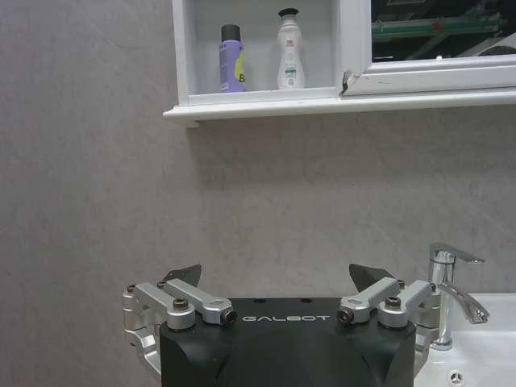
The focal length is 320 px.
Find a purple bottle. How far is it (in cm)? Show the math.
Pixel: (231, 47)
Endpoints: (231, 25), (232, 92)
Apparent size = sqrt((232 - 231)**2 + (92 - 25)**2) = 67 px
Real size ~ 11.9 cm
Depth = focal length * real size / apparent size = 320 * 11.9 / 67 = 56.8 cm
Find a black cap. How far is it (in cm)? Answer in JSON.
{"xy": [230, 30], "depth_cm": 55.3}
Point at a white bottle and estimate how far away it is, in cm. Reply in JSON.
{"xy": [291, 76], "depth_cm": 56.2}
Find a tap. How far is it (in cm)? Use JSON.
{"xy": [443, 254], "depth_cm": 54.3}
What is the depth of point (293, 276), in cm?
66.5
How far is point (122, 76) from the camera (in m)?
0.654
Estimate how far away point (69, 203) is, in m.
0.690
